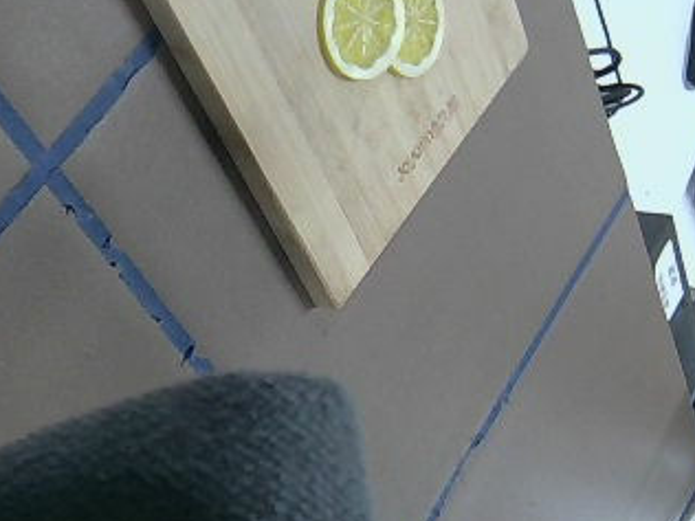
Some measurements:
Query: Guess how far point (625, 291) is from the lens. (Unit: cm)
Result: ~89.6 cm
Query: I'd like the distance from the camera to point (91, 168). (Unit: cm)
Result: ~45.2 cm
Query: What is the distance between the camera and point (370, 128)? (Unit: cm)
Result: ~57.6 cm
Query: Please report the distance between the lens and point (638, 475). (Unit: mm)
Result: ~978 mm
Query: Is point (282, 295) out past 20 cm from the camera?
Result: yep
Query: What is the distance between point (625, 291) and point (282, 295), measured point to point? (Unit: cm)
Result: ~43.3 cm
